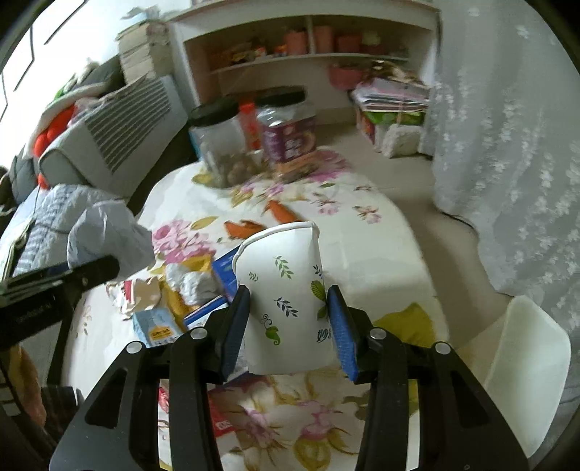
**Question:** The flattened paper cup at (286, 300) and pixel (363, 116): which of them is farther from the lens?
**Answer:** pixel (363, 116)

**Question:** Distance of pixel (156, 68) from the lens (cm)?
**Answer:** 65

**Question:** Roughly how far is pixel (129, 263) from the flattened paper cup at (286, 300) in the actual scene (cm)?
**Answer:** 13

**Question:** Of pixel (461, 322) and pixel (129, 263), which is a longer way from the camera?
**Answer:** pixel (461, 322)

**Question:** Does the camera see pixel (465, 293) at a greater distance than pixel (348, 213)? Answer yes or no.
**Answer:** yes

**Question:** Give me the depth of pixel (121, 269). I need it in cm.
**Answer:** 14

